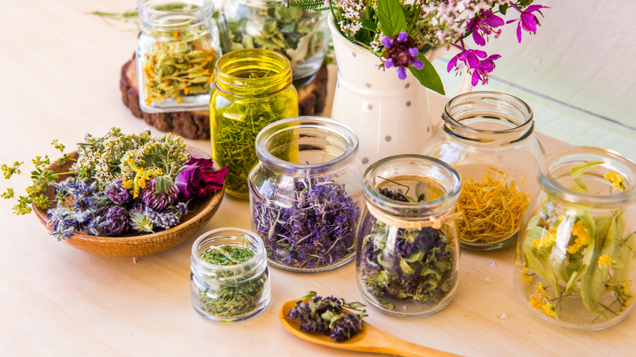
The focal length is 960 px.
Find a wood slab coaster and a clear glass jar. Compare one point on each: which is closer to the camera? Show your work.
Wood slab coaster: at (202, 117), depth ~ 90.5 cm
Clear glass jar: at (409, 235), depth ~ 68.2 cm
Comparison: 68.2 < 90.5
Answer: clear glass jar
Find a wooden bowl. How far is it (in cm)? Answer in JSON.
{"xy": [143, 240], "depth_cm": 72.6}
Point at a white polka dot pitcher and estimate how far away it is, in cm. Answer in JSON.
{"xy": [381, 102], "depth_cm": 78.5}
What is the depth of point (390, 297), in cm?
70.9
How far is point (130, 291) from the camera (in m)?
0.74
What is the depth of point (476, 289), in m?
0.74
